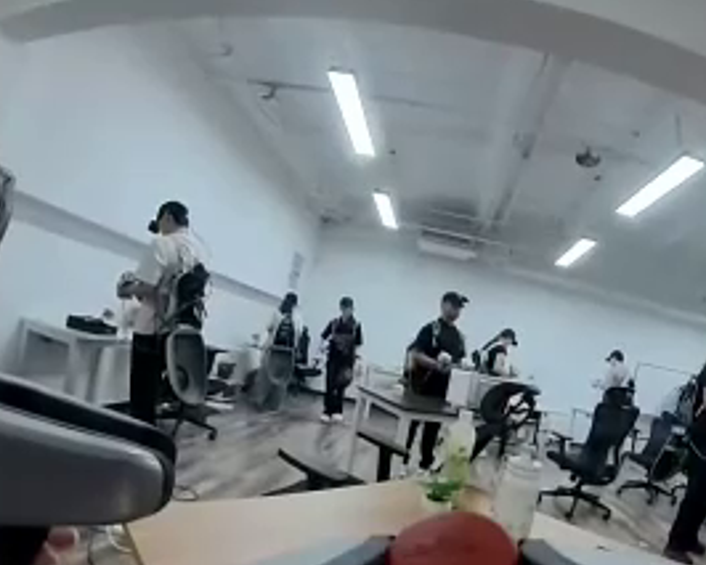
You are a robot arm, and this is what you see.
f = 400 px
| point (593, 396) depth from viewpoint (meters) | 4.62 |
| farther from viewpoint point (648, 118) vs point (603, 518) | point (648, 118) |
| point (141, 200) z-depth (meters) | 3.40 |
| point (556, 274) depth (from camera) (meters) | 5.17 |
